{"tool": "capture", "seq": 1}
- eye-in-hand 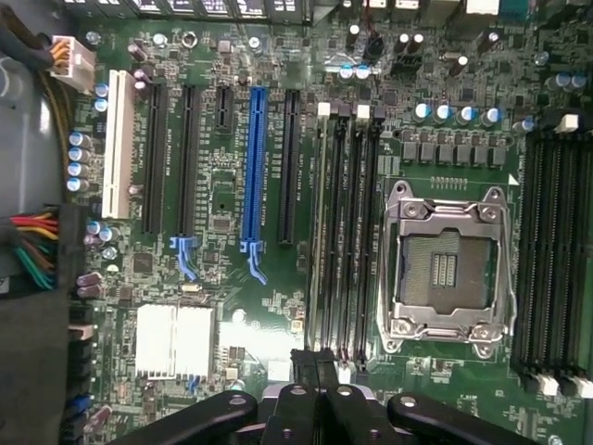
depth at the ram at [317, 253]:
21.9 cm
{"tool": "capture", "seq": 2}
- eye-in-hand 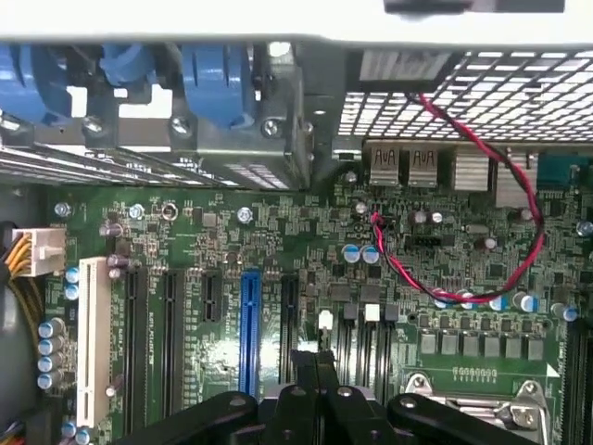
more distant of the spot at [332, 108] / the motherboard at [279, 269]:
the motherboard at [279, 269]
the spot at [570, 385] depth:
18.2 cm
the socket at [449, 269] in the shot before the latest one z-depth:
21.6 cm
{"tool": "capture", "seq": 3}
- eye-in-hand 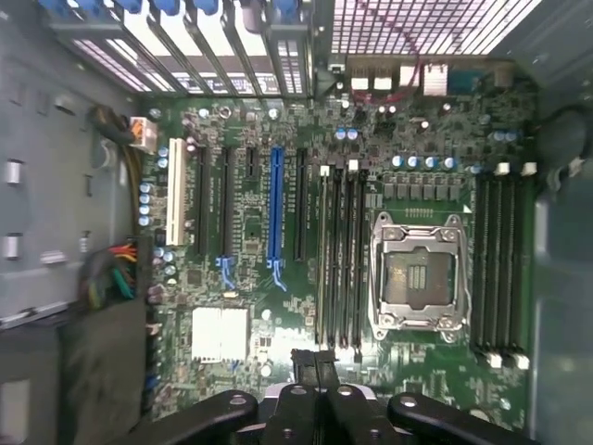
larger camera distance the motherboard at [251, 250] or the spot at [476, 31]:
the motherboard at [251, 250]
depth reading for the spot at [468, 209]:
29.2 cm
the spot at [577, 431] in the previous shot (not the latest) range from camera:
18.1 cm
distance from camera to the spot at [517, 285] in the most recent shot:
28.8 cm
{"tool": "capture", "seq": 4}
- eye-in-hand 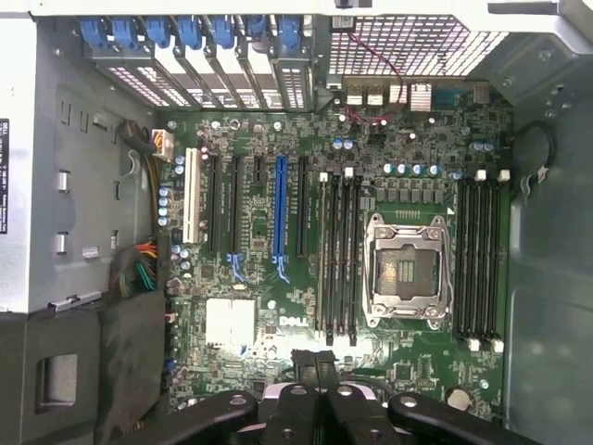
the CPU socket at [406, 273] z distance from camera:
32.9 cm
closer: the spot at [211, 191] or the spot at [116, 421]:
the spot at [116, 421]
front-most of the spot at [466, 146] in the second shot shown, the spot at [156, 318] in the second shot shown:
the spot at [466, 146] in the second shot shown
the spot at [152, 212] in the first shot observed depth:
22.1 cm
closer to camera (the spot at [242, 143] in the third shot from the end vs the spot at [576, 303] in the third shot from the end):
the spot at [242, 143] in the third shot from the end
